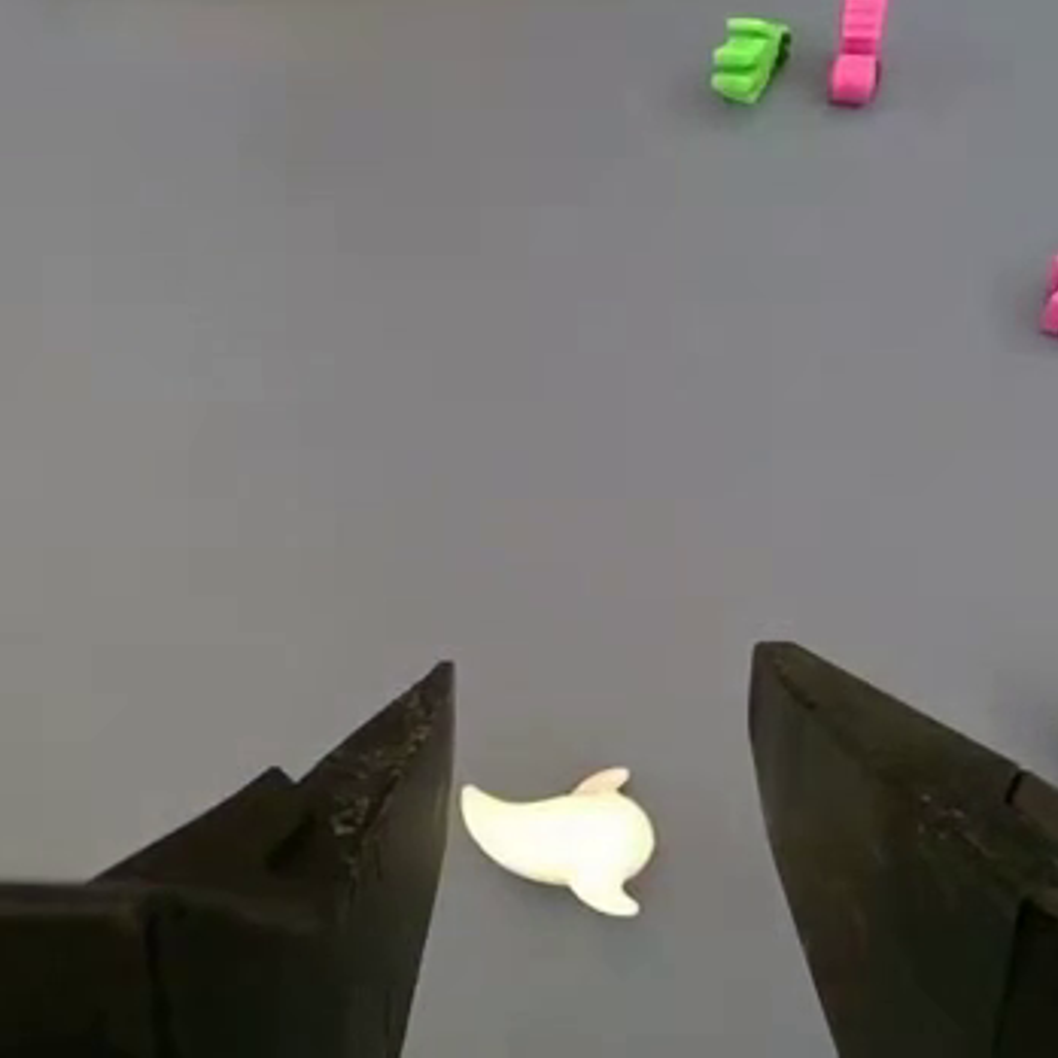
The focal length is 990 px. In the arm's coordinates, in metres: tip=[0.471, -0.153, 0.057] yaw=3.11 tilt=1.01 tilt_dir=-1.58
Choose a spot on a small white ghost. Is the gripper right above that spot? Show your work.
Small white ghost: pixel (567, 834)
Spot straight below the gripper: (567, 847)
Error right in the picture ≈ 0.000 m
Error up in the picture ≈ 0.002 m
Picture right, in the arm's axes = (cos(yaw), sin(yaw)) = (cos(3.11), sin(3.11)) = (-1.000, 0.032)
Picture up, in the arm's axes = (-sin(yaw), cos(yaw)) = (-0.032, -1.000)
Move = error right × picture right + error up × picture up = 0.000 × (-1.000, 0.032) + 0.002 × (-0.032, -1.000) = (0.000, -0.002) m
New position = tip + move = (0.471, -0.153) + (0.000, -0.002) = (0.471, -0.155) m
Distance to move = √(0.000² + (-0.002)²) = 0.002 m
Lined up (within 0.02 m)? 0.002 < 0.02, so yes
